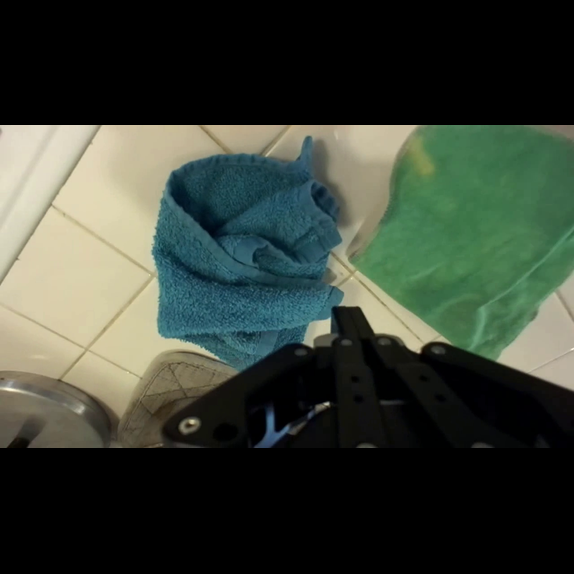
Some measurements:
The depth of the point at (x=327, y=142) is 0.206 meters.
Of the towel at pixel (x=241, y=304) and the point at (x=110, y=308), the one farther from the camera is the point at (x=110, y=308).
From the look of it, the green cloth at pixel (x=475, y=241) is 0.241 meters from the camera.
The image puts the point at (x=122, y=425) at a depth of 0.358 meters.
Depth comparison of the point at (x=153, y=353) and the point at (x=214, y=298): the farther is the point at (x=153, y=353).
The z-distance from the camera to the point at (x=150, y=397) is 0.321 meters.
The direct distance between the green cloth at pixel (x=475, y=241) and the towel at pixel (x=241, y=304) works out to 0.176 meters.
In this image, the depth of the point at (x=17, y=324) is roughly 0.287 meters.
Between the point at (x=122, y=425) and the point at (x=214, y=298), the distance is 0.245 meters.
